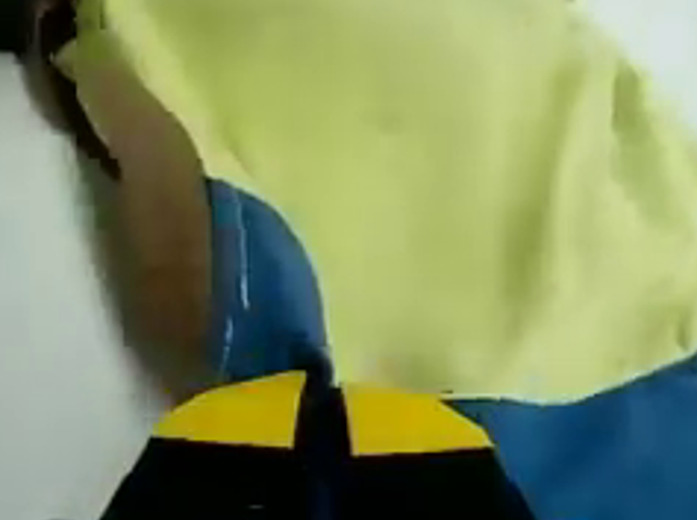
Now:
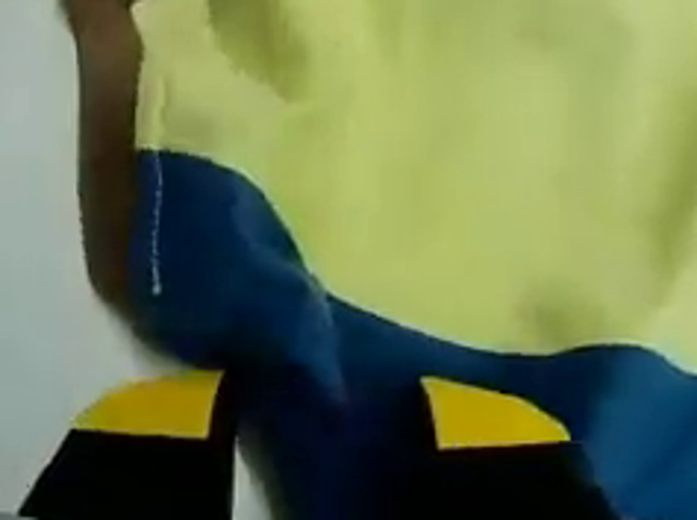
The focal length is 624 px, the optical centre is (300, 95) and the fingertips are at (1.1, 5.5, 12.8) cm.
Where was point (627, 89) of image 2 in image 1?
[473, 152]
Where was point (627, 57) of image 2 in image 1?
[472, 119]
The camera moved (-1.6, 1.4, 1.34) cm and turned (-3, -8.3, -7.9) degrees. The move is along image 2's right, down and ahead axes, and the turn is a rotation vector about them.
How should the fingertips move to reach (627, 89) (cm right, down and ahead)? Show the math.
Same point in image 1: (473, 152)
Lens distortion: too large to triangulate
Depth by eye ≈ 17.3 cm
Right of the camera ≈ 10.1 cm
Down from the camera ≈ -0.2 cm
From the fingertips = (right, down, depth) − fingertips = (10.1, -0.2, 17.3) − (1.1, 5.5, 12.8) = (9.0, -5.7, 4.5) cm
Would closing now pinch that exact spot? no
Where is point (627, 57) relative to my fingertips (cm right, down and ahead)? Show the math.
Same point in image 1: (472, 119)
Lens distortion: too large to triangulate
Depth by eye ≈ 17.8 cm
Right of the camera ≈ 10.4 cm
Down from the camera ≈ -1.2 cm
From the fingertips = (right, down, depth) − fingertips = (10.4, -1.2, 17.8) − (1.1, 5.5, 12.8) = (9.3, -6.7, 5.0) cm
Would closing now pinch that exact spot? no
